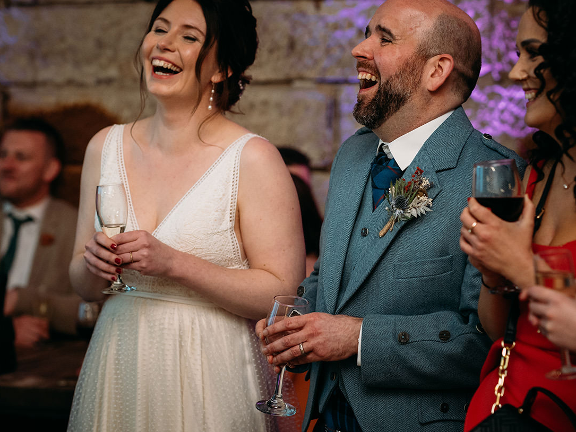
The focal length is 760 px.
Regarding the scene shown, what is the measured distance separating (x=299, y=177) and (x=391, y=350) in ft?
5.75

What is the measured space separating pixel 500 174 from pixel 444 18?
0.81 metres

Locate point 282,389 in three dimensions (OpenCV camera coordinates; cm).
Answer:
(-1, 46, 203)

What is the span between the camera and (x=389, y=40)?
7.03 ft

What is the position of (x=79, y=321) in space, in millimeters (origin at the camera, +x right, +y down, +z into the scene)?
(-780, 397, 2836)

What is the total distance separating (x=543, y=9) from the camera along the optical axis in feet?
5.81

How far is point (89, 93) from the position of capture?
4401 millimetres

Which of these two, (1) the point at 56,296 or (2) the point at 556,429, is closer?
(2) the point at 556,429

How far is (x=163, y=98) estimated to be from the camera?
231 centimetres

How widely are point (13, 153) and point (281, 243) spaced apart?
8.47 ft

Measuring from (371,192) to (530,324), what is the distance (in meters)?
0.60

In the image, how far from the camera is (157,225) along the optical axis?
227 cm

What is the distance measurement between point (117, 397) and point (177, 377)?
19 centimetres

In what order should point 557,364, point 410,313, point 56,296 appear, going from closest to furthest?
point 557,364
point 410,313
point 56,296

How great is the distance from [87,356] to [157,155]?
2.12ft

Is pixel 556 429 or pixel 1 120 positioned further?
pixel 1 120

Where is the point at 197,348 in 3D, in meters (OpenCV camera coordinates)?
(-0.26, 0.38, 2.19)

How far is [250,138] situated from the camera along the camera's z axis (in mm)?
2317

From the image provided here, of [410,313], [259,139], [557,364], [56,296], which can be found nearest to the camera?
[557,364]

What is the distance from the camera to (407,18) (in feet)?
7.00

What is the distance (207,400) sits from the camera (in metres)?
2.15

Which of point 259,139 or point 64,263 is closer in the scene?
point 259,139

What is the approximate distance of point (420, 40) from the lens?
2117mm
